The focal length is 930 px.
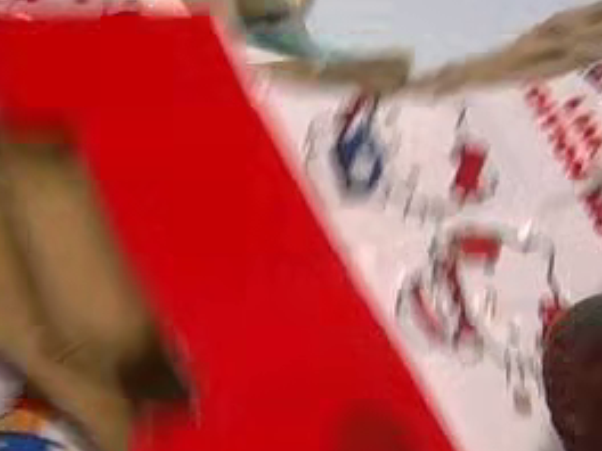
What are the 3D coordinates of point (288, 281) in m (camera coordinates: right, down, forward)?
(-0.002, 0.009, 0.149)

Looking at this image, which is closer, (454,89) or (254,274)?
(254,274)

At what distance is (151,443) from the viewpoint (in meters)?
0.131

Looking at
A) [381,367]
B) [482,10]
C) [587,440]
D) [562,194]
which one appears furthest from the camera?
[482,10]

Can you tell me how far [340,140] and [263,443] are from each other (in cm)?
8.0

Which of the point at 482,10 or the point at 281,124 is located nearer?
the point at 281,124

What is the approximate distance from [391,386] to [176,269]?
0.123 feet

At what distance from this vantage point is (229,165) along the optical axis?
0.522 feet

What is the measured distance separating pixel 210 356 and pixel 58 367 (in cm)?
2.3

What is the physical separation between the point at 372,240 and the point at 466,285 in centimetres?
1.9

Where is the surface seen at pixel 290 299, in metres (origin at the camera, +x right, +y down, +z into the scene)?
(-0.002, 0.012, 0.147)

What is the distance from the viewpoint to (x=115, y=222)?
0.482 ft

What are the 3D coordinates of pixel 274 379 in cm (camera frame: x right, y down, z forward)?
(-0.4, 2.3, 13.8)

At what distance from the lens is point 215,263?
14.7 cm

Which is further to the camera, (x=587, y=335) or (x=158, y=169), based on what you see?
(x=158, y=169)

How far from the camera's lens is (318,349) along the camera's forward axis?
143 millimetres

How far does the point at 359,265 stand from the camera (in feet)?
0.574

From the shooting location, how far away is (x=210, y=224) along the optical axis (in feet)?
0.495

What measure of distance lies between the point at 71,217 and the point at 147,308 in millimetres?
20

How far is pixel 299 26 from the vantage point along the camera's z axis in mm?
270

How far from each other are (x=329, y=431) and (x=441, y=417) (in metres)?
0.020

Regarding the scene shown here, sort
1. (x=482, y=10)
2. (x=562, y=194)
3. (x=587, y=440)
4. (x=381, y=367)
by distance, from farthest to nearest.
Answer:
(x=482, y=10) > (x=562, y=194) > (x=381, y=367) > (x=587, y=440)

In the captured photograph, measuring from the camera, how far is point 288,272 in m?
0.150
